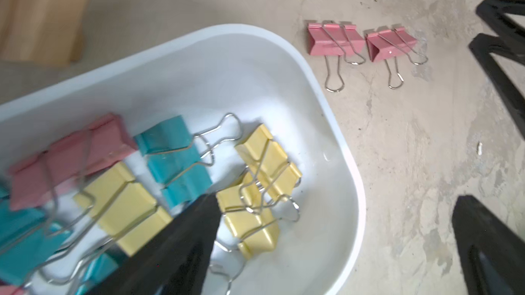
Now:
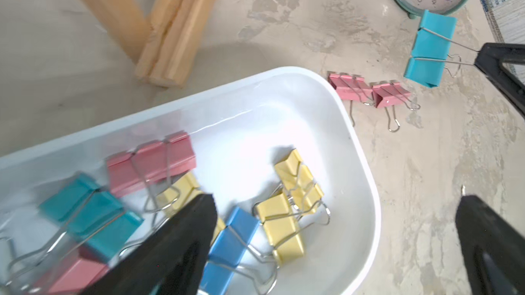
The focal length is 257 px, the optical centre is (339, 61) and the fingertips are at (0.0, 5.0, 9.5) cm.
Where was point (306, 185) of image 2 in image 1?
[275, 169]
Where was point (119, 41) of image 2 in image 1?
out of view
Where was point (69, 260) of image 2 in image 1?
out of view
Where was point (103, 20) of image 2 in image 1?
out of view
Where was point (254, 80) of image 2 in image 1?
[173, 47]
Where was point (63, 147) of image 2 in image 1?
out of view
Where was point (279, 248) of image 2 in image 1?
[246, 240]
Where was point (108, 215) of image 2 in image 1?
[22, 230]
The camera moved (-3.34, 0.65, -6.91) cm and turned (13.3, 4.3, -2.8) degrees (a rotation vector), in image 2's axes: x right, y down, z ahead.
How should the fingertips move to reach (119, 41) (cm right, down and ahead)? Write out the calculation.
In image 1: out of view, so can't triangulate
Estimated depth ~ 16.4 cm
Right of the camera = (x - centre x) * depth / focal length = (119 - 339) * 16.4 / 257 = -14.0 cm
Down from the camera = (y - centre y) * depth / focal length = (41 - 61) * 16.4 / 257 = -1.3 cm
Offset = (right, down, depth) - fingertips = (-14.0, -1.3, 16.4) - (0.0, 5.0, 9.5) = (-14.0, -6.3, 6.9) cm
Would closing now pinch that exact spot? no
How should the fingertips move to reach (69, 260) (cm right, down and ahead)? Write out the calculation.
In image 1: out of view, so can't triangulate
Estimated depth ~ 15.1 cm
Right of the camera ~ -15.9 cm
Down from the camera ~ 11.0 cm
Offset = (right, down, depth) - fingertips = (-15.9, 11.0, 15.1) - (0.0, 5.0, 9.5) = (-15.9, 6.0, 5.6) cm
Would closing now pinch that exact spot? no
